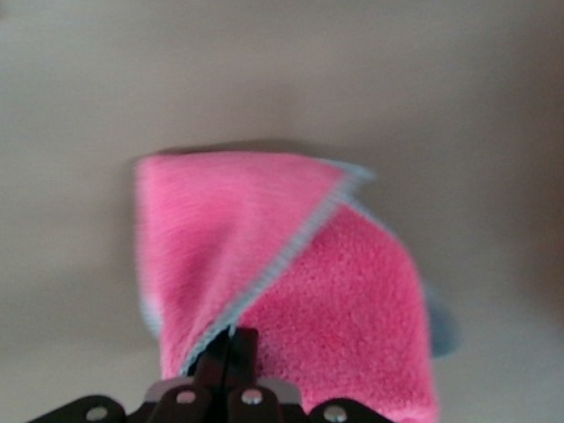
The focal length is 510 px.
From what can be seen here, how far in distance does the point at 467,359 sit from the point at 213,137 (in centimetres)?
18.2

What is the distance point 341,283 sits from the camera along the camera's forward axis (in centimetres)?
19.6

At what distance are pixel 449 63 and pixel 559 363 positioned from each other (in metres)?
0.189

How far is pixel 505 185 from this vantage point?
9.00 inches

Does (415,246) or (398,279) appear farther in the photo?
(415,246)

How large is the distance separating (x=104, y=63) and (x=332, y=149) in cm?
9.3

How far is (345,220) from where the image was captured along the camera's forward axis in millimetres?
210

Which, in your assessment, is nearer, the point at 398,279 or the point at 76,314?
the point at 398,279

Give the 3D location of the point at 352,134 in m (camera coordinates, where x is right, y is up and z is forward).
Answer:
(0.028, 0.031, 0.205)

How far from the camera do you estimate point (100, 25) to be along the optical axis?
0.559 feet

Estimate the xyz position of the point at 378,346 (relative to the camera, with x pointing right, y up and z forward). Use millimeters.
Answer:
(34, -48, 186)

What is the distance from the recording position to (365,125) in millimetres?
204

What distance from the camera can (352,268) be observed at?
200mm

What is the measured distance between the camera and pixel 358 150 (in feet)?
0.685

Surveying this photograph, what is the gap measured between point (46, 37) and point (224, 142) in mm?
74

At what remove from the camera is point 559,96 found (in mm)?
212

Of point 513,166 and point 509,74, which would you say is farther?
point 513,166

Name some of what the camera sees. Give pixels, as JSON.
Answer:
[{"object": "cloth", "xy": [285, 271]}]
